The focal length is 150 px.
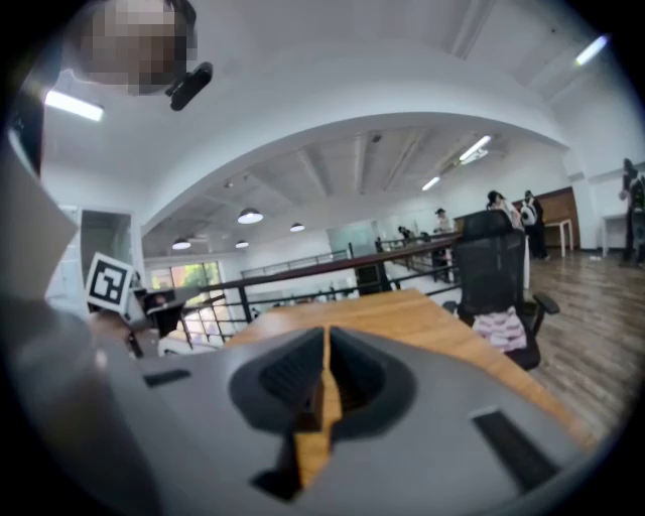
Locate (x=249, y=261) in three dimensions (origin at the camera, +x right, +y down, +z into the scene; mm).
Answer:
(-3720, 458, 6756)

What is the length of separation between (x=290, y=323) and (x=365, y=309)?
15.27 inches

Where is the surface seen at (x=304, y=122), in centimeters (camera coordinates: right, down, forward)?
(-20.0, -114.3, 109.2)

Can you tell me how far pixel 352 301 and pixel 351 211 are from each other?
225.47 inches

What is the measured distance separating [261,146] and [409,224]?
5.791 metres

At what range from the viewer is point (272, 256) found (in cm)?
666.4

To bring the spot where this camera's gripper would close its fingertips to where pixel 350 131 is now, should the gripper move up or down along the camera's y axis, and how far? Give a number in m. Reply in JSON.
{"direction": "up", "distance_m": 1.183}

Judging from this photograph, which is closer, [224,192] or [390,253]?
[390,253]

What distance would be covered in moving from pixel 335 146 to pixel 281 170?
65.53 inches

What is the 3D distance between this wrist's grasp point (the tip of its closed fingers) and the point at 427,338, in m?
0.486

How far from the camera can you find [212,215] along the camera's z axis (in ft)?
16.798

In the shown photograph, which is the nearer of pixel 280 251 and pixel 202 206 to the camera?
pixel 202 206

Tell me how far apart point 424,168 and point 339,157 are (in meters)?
3.150

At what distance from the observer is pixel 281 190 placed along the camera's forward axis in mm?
5119

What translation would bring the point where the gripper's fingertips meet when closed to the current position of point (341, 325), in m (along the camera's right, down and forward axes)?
(0.067, 0.265, 0.514)

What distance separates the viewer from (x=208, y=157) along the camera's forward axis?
4.166 feet

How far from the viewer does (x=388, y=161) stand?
4.210 metres

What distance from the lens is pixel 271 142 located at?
1.148 m

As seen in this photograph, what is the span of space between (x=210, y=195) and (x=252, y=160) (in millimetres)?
3892

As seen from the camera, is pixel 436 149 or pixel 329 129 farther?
pixel 436 149

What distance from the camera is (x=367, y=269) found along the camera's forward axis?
5.293m

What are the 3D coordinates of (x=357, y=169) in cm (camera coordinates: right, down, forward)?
(97.1, -268.0, 455.2)

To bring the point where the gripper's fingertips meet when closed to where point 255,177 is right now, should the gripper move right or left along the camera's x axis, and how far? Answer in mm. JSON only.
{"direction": "left", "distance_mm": 2012}

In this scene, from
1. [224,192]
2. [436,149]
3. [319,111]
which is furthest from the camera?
[224,192]

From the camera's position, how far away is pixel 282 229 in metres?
6.605

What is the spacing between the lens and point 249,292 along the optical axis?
21.552 ft

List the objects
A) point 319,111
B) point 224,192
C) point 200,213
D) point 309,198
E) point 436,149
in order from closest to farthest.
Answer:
point 319,111, point 436,149, point 224,192, point 200,213, point 309,198
